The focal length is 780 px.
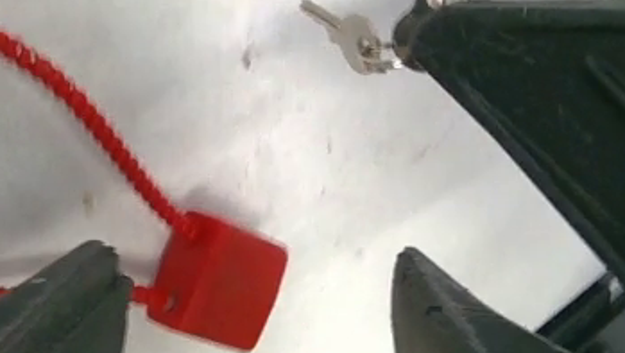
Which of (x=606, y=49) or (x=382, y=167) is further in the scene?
(x=382, y=167)

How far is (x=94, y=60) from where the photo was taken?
0.193 metres

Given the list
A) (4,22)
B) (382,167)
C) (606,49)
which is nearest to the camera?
(606,49)

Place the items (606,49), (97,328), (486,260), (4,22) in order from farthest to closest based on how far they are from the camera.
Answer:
(486,260) > (4,22) > (606,49) > (97,328)

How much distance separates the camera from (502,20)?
15.7 cm

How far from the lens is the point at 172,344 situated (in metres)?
0.231

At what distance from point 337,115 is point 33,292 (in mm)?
156

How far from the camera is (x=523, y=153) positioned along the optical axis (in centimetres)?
16.1

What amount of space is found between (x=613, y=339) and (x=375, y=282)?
18.7cm

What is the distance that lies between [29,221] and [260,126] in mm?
74

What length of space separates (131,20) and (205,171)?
0.049 meters

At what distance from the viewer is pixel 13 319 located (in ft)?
0.326

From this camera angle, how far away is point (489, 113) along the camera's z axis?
0.535 ft

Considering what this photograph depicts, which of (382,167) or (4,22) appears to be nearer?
(4,22)

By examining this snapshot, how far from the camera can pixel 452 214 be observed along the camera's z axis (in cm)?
30.7

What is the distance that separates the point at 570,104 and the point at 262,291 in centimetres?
10.8

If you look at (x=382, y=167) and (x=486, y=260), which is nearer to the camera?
(x=382, y=167)

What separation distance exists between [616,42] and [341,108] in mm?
115

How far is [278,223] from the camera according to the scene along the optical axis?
0.247 meters

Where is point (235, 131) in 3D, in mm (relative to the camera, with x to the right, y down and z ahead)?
(-23, -13, 228)

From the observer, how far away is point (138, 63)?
202 millimetres

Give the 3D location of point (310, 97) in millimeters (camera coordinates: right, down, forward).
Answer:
(-1, -25, 245)

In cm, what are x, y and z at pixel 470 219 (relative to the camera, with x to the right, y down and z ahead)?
(6.3, 1.7, 31.7)
